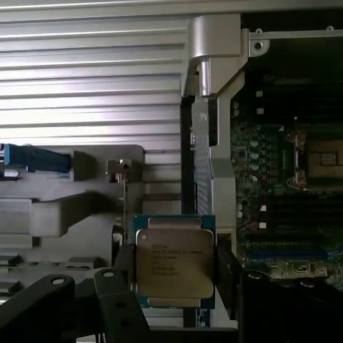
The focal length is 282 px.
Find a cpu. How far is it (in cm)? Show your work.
Location: (174, 261)
Endpoints: (174, 216), (174, 306)
Span in pixels = 306 - 216 = 90 px
Actual span ≈ 4.4 cm
Depth = focal length * actual span / span in pixels = 282 * 4.4 / 90 = 13.8 cm
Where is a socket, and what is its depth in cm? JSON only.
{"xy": [329, 159], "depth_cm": 34.0}
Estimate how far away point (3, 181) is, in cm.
35.9
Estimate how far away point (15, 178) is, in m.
0.37
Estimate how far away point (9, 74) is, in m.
0.38
